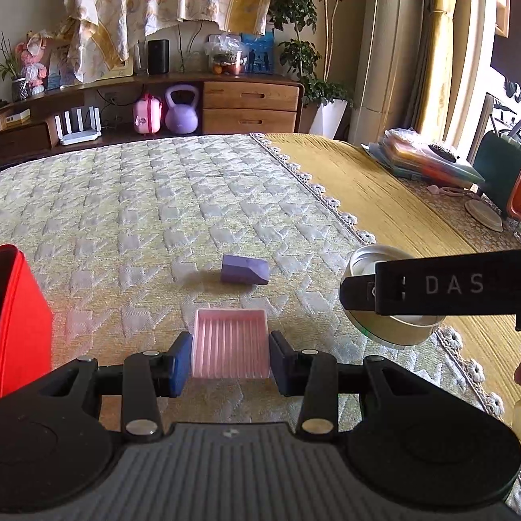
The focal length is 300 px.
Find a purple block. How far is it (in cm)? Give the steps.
Pixel: (243, 270)
Endpoints: (221, 267), (269, 272)
Size in pixels = √((269 - 221)² + (272 - 267)²) = 48 px
Real size ≈ 3.7 cm
Distance from the camera = focal length × real size / size in pixels = 300 × 3.7 / 48 = 23.1 cm
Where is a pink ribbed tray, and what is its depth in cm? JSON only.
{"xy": [216, 333], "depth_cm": 14.1}
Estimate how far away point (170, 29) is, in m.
1.287
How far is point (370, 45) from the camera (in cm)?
119.8
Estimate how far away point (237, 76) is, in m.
1.354
